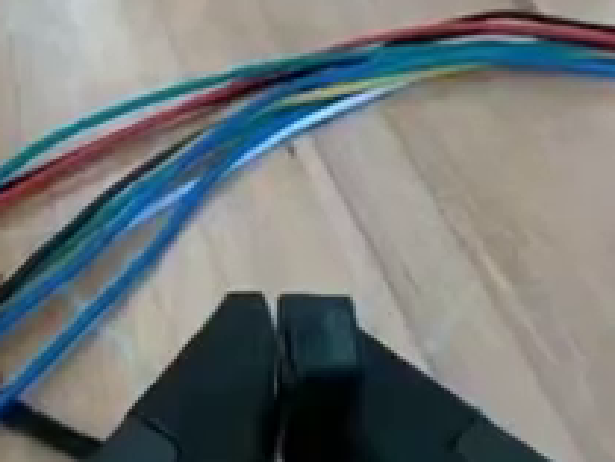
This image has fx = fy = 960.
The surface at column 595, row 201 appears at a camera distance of 9.0 in.
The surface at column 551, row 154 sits 9.6 in from the camera.
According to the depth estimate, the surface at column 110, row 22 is 10.8 in from the camera.
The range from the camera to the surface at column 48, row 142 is 8.9 in.
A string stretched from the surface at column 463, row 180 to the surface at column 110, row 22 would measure 4.5 in.
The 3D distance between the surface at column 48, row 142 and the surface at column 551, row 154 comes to 4.9 in.
